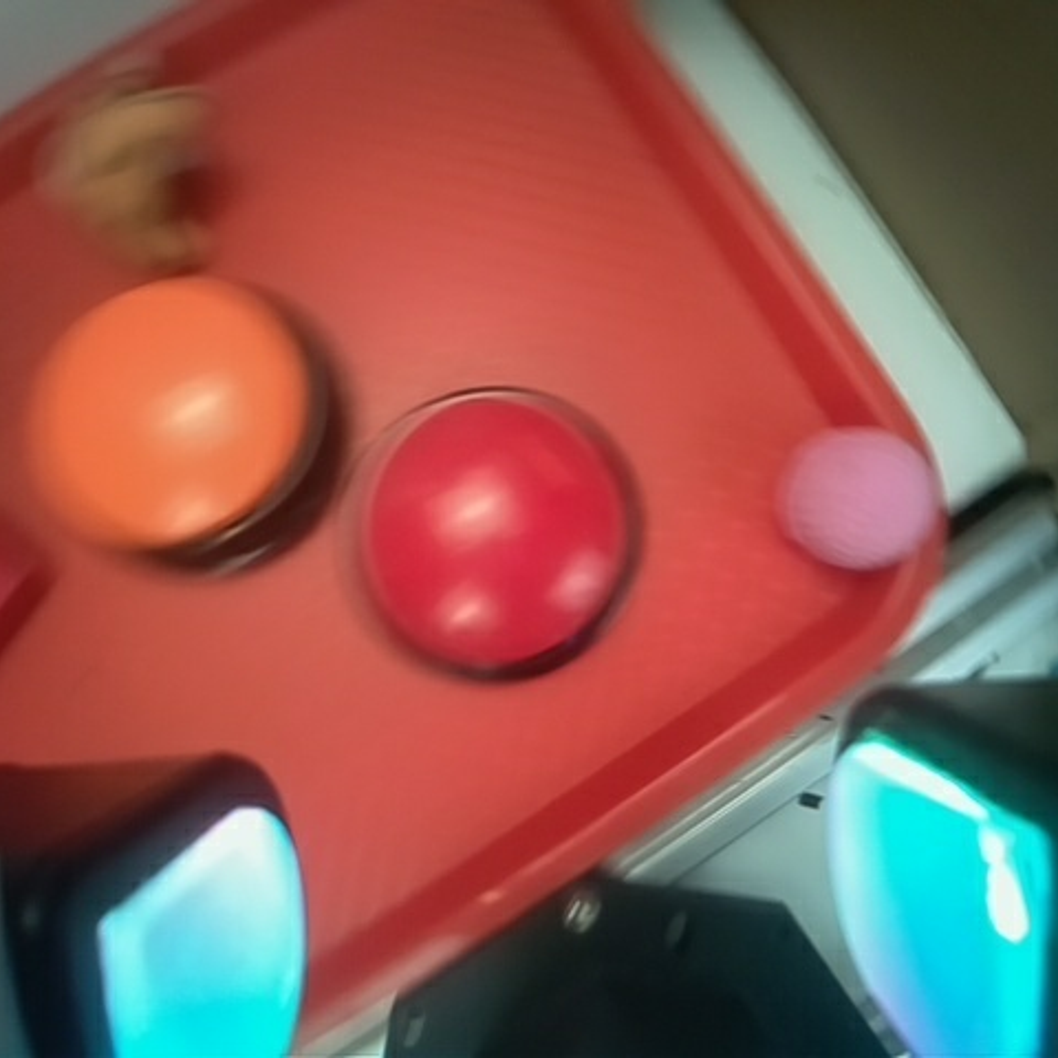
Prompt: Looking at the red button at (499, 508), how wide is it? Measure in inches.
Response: 3.0

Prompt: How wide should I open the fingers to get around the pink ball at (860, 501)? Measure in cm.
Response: 4.5

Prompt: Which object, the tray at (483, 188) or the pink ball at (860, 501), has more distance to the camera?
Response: tray

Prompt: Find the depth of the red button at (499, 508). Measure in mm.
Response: 199

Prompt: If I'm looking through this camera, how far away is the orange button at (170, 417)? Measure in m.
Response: 0.201

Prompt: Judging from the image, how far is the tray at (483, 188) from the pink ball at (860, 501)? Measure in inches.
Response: 6.3

